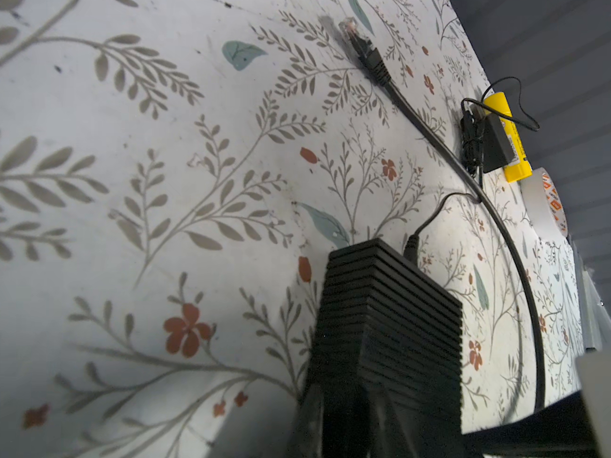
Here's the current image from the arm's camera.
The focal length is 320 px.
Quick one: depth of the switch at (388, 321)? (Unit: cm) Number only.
11.0
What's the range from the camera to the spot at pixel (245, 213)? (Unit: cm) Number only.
11.9
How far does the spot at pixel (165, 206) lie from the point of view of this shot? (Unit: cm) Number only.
10.3
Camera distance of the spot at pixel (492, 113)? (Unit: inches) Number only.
11.3
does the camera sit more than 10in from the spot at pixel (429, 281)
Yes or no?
No
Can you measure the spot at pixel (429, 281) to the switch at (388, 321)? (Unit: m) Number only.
0.033
